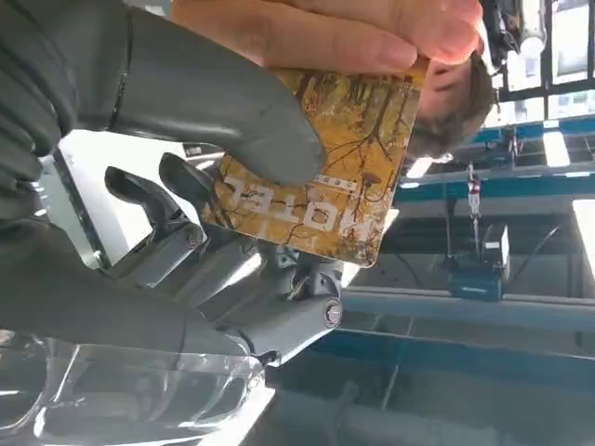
From the camera, how far is pixel (354, 364)? -> 2.53 meters.
how far between pixel (354, 364) and pixel (505, 386) -> That's roughly 0.87 meters.
How far does pixel (505, 386) lie from the point of view of this shot? -> About 2.07 meters.
Pixel (350, 295) to pixel (469, 315), how far? -> Estimated: 0.74 meters.
What's the depth to pixel (469, 315)? -> Its depth is about 2.33 meters.
From this vantage point, how far off is pixel (405, 308)? -> Approximately 2.51 meters.
what is distance of pixel (350, 295) to the camera -> Around 2.65 meters.
What depth does the camera see pixel (394, 376) at? -> Roughly 2.35 meters.
